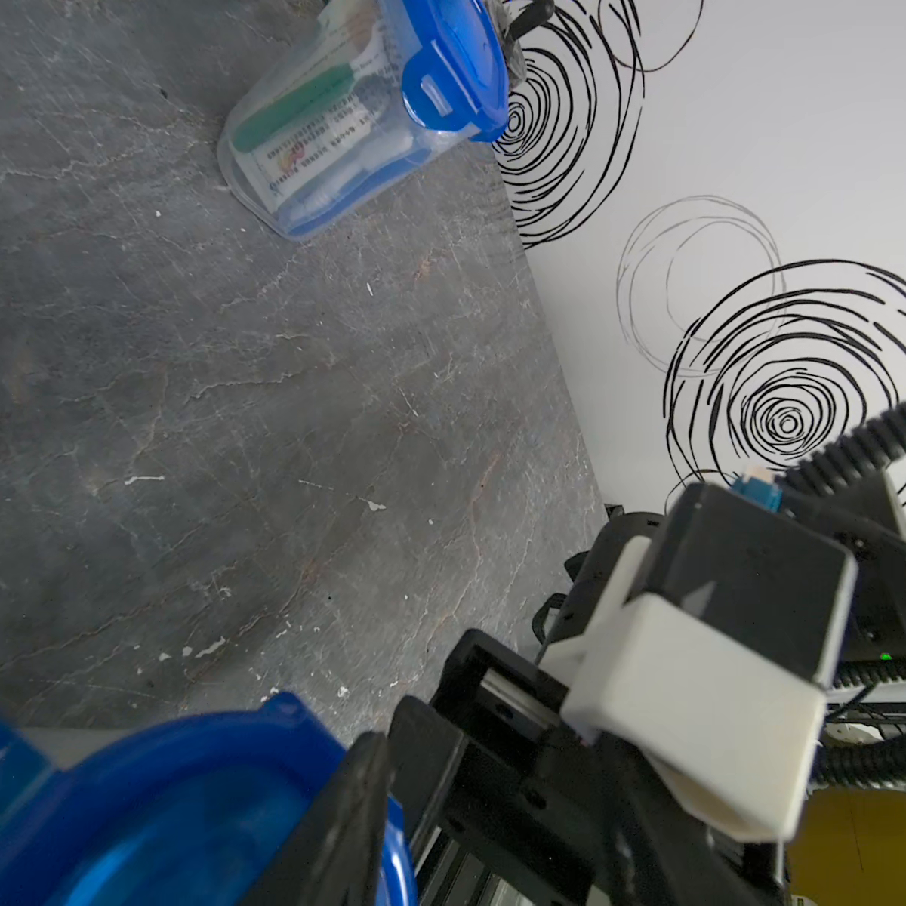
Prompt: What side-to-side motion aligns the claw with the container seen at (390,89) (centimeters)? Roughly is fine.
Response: Left: 4 cm

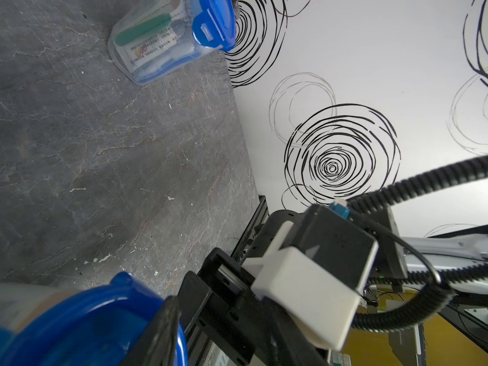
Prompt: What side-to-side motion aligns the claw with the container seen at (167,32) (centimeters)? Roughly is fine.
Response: Left: 6 cm

